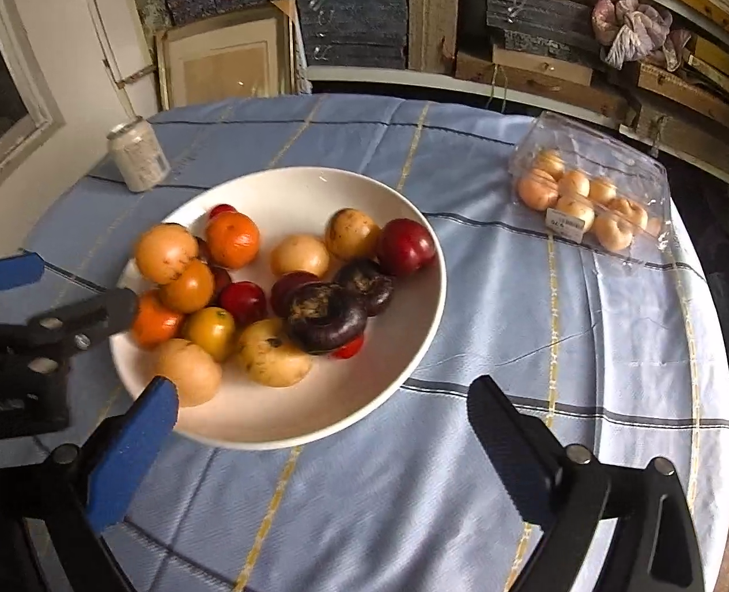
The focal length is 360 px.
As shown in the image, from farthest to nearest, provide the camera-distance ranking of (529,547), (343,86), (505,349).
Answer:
1. (343,86)
2. (505,349)
3. (529,547)

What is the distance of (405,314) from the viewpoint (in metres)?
0.238

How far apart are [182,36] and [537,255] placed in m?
1.506

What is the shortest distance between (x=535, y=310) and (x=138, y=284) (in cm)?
32.5

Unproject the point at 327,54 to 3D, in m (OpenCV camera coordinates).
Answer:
(-0.111, -0.886, 1.081)

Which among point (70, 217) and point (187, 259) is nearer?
point (187, 259)

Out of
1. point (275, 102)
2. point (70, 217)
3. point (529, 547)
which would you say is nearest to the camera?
point (529, 547)

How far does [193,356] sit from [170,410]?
0.097 meters

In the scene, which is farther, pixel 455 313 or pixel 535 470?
pixel 455 313

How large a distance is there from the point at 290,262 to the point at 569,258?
24.5 centimetres

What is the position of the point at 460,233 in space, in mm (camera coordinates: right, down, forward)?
(86, -54, 304)

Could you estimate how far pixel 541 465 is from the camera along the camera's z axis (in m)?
0.071

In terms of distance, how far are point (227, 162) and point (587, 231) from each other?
1.367 ft

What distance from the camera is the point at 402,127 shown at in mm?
414

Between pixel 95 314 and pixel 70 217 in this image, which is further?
pixel 70 217

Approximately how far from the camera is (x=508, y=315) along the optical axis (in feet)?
0.834

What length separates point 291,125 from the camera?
1.446 feet

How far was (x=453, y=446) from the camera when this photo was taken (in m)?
0.202

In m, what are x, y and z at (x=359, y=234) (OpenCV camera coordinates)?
(-0.003, -0.043, 0.248)

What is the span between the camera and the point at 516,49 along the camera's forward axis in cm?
84.2

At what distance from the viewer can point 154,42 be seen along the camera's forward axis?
1.023 meters

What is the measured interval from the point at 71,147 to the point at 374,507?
1486mm

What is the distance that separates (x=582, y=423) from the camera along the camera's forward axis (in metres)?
0.200
